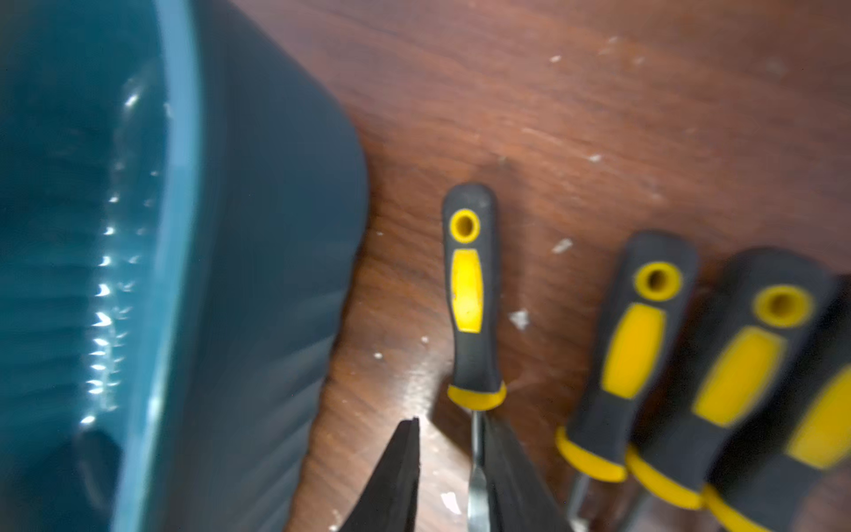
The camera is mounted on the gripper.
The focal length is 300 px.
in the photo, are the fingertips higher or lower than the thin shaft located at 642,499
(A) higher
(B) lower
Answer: (A) higher
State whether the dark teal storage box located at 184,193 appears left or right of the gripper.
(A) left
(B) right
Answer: (A) left
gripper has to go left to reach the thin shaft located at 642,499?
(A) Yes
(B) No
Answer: (B) No
